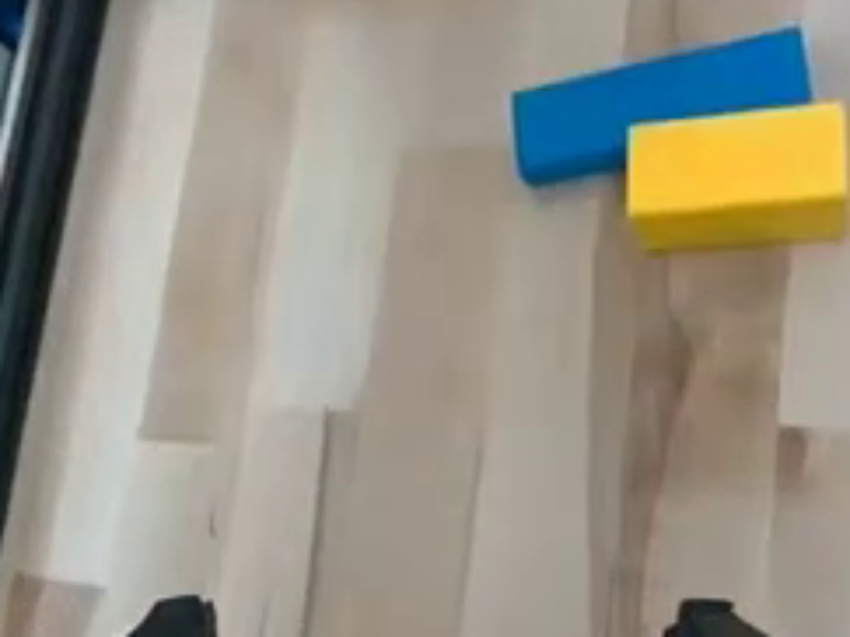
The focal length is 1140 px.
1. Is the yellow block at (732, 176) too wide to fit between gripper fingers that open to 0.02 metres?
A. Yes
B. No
A
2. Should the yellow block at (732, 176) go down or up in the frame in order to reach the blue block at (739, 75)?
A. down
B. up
B
